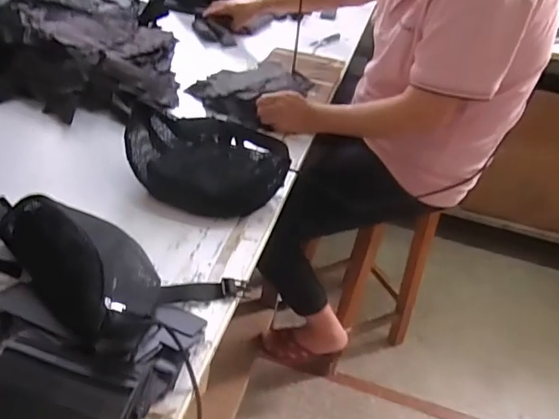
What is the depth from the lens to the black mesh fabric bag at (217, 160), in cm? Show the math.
Edge pixels: (124, 140), (286, 179)
Physical span parallel to the image plane ≈ 27.0 cm
Span in pixels = √((286 - 124)² + (179 - 140)²) = 167 px
Focal length ≈ 500 px
Depth = focal length · physical span / span in pixels = 500 · 27.0 / 167 = 80.8 cm
